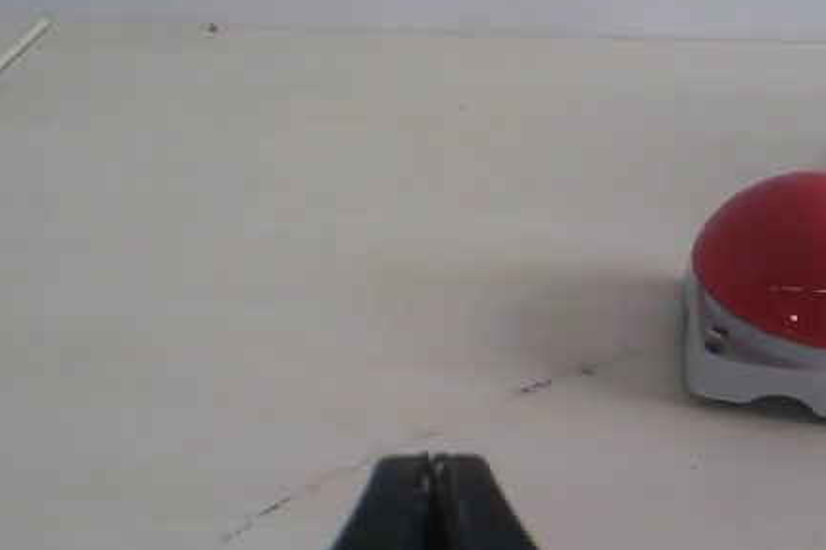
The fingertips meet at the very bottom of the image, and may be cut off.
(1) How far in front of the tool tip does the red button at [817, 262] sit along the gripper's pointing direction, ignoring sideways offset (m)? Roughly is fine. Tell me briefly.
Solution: Estimated 0.22 m.
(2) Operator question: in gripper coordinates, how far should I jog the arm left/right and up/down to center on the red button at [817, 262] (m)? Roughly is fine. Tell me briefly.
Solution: Move 0.14 m to the right and 0.04 m down.
